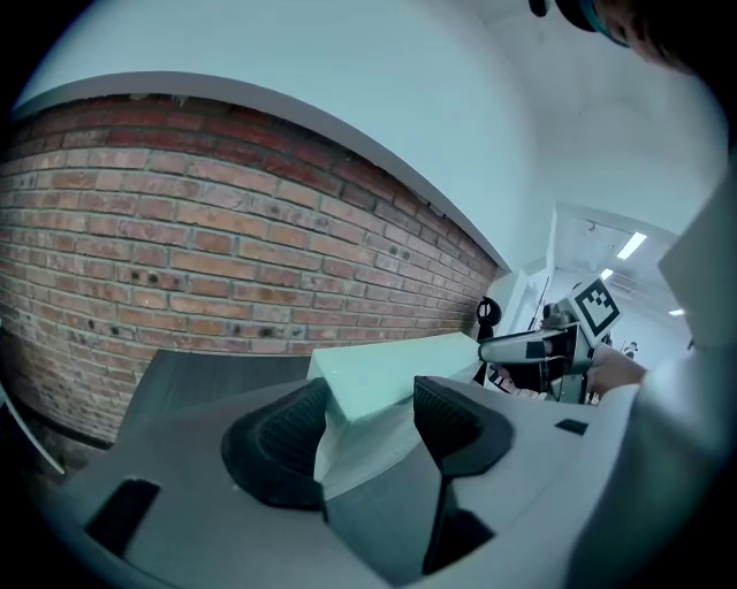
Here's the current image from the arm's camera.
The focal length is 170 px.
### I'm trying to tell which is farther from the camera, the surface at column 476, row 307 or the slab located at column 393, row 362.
The surface at column 476, row 307.

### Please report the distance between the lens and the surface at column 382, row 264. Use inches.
25.2 inches.

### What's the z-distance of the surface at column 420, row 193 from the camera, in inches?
22.1 inches.

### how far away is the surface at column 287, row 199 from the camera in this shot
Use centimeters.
40.7 centimeters.

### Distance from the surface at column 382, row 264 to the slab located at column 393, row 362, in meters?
0.551 meters.

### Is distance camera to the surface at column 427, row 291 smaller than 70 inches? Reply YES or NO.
YES.

